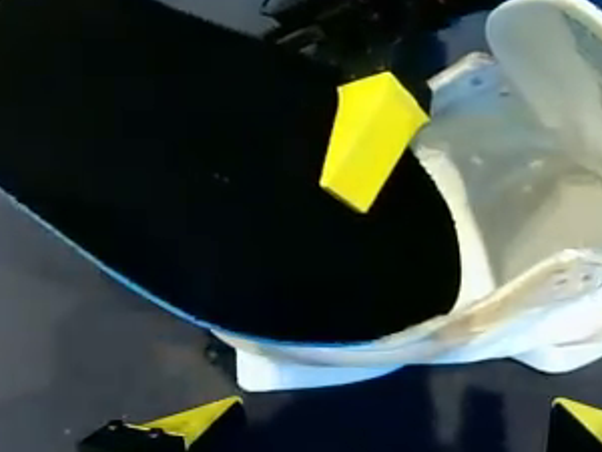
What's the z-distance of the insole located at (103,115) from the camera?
3.3 in
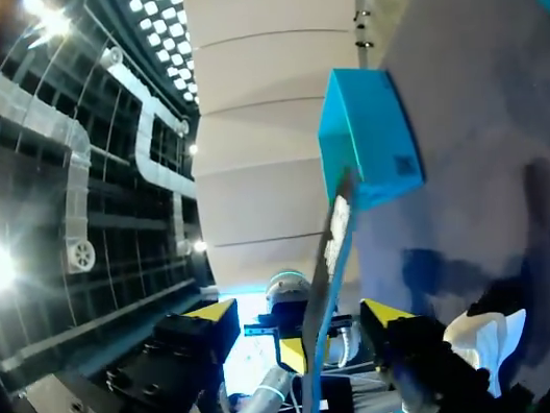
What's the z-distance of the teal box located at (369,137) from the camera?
15.3 in
